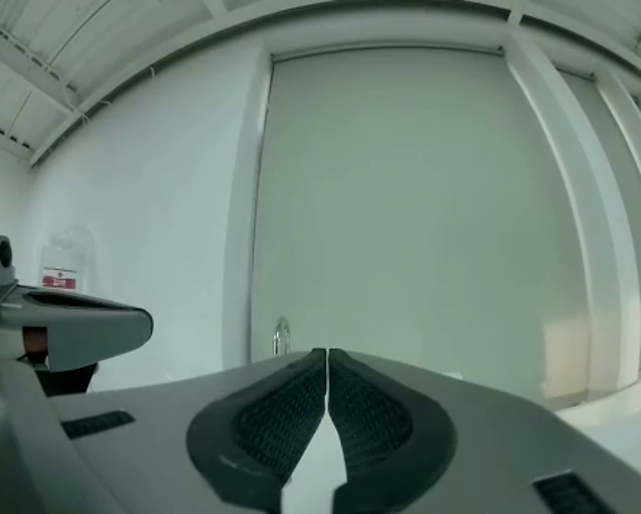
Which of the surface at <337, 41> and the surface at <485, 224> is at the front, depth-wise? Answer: the surface at <485, 224>
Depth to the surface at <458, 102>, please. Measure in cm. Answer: 83.8 cm
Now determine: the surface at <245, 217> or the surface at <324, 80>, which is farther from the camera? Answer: the surface at <324, 80>
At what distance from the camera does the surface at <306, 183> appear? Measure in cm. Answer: 87.9 cm
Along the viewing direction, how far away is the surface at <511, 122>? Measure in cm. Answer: 77.8 cm
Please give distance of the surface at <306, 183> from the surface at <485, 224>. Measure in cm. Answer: 74.7 cm
